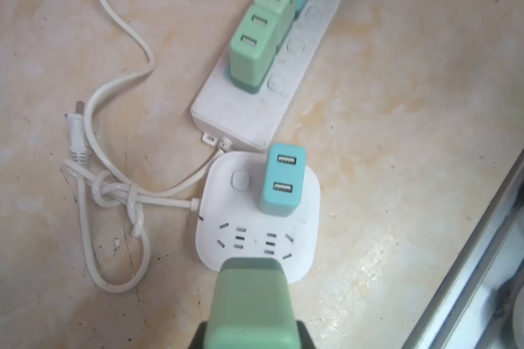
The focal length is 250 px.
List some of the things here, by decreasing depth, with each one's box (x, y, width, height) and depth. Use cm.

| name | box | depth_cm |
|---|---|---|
| white square power strip | [195, 151, 125, 132] | 20.3 |
| teal plug adapter | [260, 143, 46, 74] | 16.2 |

